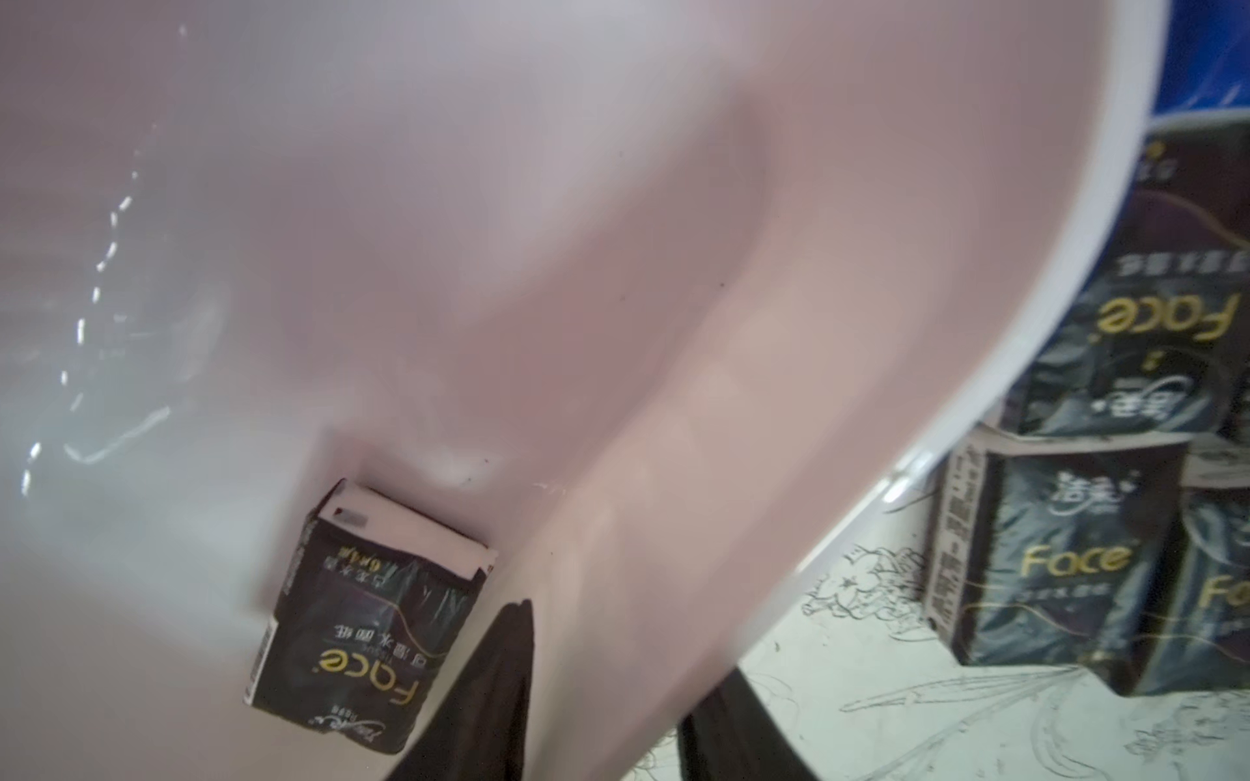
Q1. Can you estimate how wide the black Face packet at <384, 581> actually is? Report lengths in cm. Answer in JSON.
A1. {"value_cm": 4.3}

